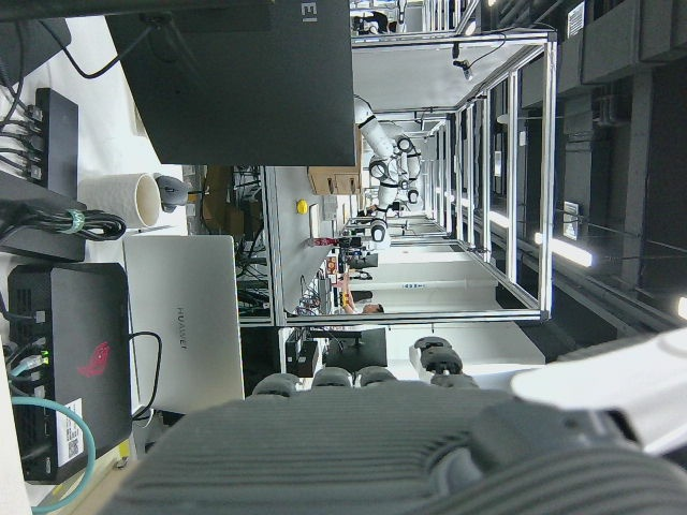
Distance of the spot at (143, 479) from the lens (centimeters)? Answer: 9 centimeters.
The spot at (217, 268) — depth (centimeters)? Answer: 80 centimeters.
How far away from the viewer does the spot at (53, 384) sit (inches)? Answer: 24 inches.
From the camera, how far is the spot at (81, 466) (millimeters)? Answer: 636 millimeters.
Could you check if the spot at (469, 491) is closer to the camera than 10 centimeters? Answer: Yes.
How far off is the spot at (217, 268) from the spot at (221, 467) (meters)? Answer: 0.74 meters.
